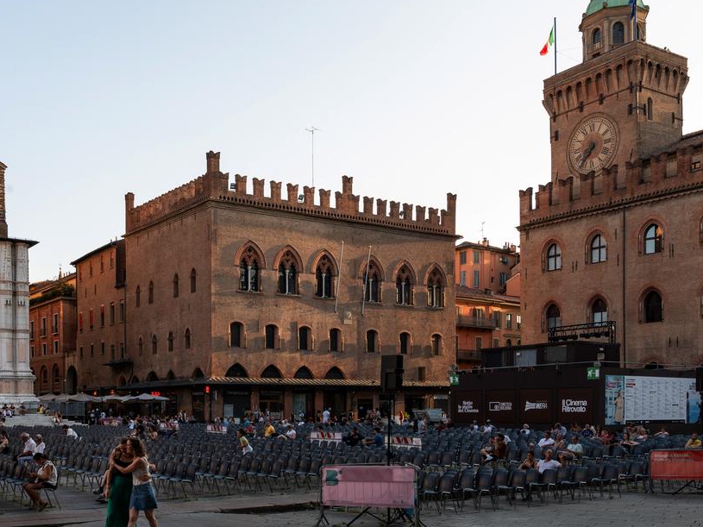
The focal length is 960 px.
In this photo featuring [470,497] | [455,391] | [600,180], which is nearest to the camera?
[470,497]

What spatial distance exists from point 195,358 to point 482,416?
17.4 m

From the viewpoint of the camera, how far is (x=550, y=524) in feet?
45.2

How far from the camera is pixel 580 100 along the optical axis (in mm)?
54725

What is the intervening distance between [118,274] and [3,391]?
16.4m

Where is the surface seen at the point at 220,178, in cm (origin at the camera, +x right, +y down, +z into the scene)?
(-699, -450, 5069)

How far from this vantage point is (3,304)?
4580 centimetres

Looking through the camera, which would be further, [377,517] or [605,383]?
[605,383]

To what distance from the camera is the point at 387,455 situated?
1695cm

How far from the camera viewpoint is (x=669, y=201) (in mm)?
45822

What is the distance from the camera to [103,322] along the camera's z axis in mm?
62418

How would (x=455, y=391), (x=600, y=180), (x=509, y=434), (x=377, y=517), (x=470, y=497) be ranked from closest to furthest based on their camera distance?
(x=377, y=517), (x=470, y=497), (x=509, y=434), (x=455, y=391), (x=600, y=180)

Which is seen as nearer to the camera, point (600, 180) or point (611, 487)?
point (611, 487)

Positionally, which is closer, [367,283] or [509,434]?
[509,434]

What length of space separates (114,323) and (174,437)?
32141mm

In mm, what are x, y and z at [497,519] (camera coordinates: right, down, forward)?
(2142, 3777, 14389)

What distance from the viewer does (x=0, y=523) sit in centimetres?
1350

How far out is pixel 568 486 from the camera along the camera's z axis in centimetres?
1731

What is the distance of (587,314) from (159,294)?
23.7m

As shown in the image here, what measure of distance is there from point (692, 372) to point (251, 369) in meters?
22.5

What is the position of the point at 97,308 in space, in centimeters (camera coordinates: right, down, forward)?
(-1705, 302, 6376)

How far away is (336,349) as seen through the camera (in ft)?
179

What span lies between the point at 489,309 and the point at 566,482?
54.5 m
